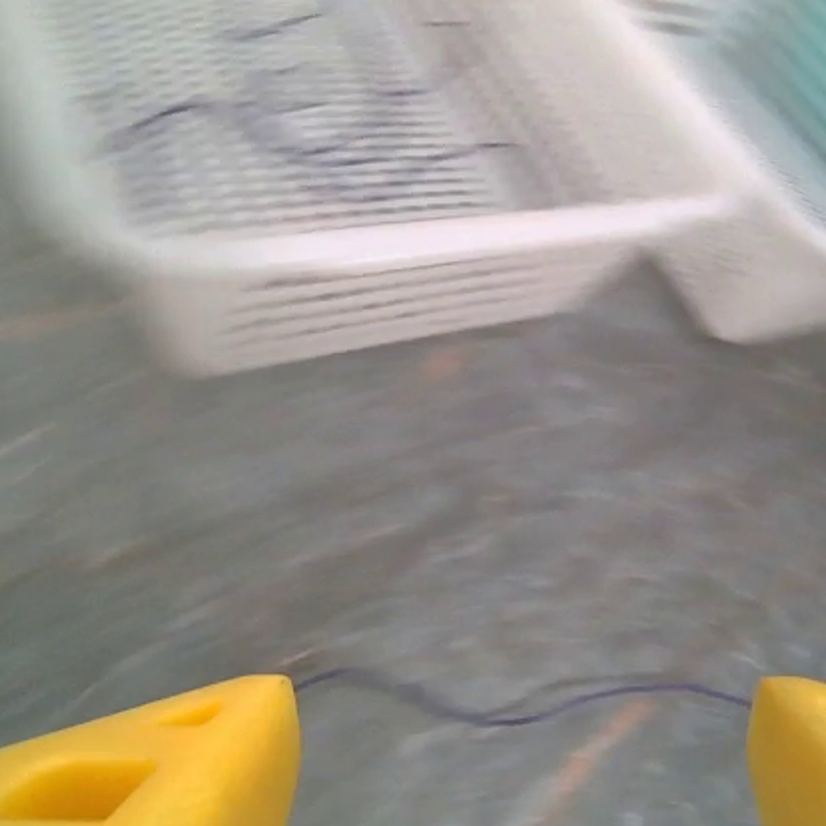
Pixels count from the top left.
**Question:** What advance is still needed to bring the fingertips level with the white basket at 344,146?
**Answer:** 35.6 cm

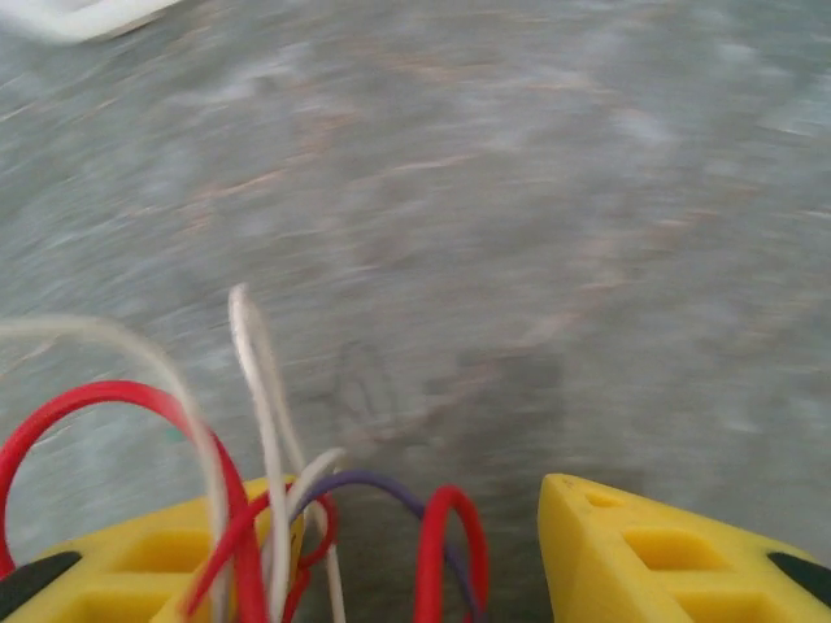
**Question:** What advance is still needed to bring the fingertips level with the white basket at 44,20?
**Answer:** 6.1 cm

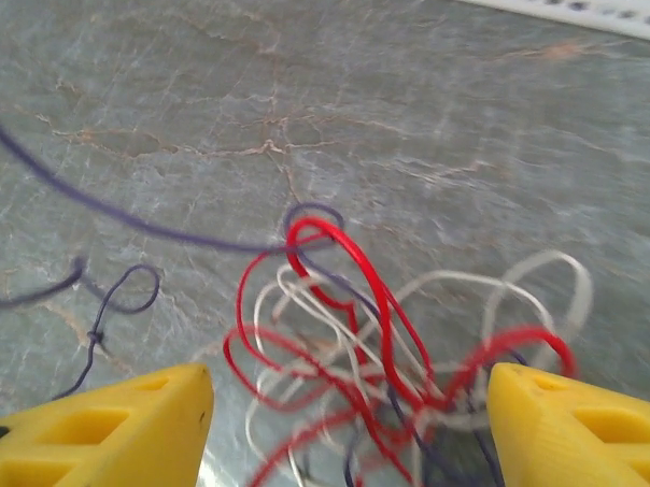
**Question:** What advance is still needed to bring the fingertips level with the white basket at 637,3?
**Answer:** 15.0 cm

